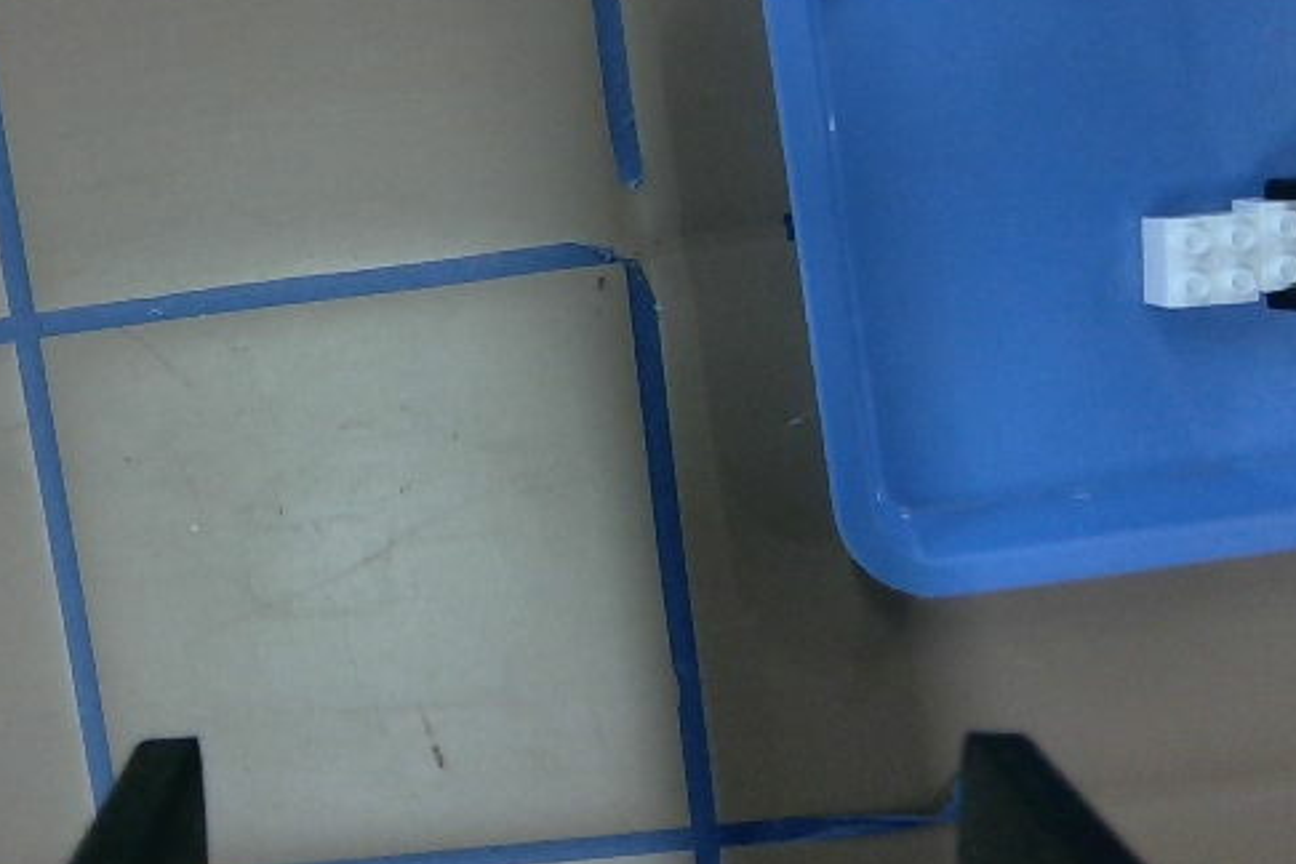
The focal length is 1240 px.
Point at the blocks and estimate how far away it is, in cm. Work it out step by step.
Location: (1238, 254)
Endpoints: (1237, 202), (1245, 303)
Apparent span = √((1245 − 1237)² + (303 − 202)²) = 101 px
Physical span ≈ 3.6 cm
Distance from the camera = focal length × physical span ÷ apparent span = 1240 × 3.6 ÷ 101 = 44.2 cm
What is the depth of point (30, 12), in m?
0.472
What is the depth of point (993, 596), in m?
0.475
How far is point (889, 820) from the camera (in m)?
0.487
